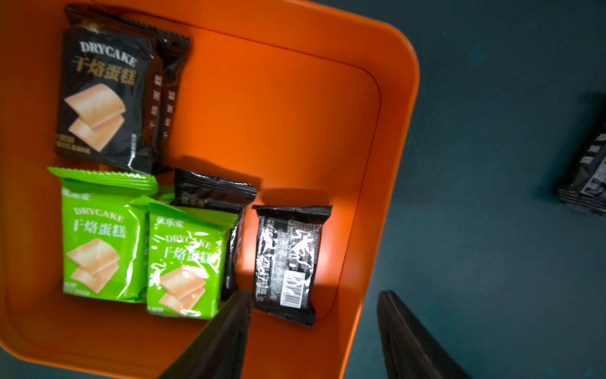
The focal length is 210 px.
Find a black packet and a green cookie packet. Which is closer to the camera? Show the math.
Black packet: pixel (289, 234), depth: about 14.6 cm
Green cookie packet: pixel (106, 200), depth: about 12.4 cm
Comparison: 12.4 < 14.6
Closer to the camera: green cookie packet
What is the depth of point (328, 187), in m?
0.156
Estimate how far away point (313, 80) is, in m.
0.145
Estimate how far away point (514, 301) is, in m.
0.174
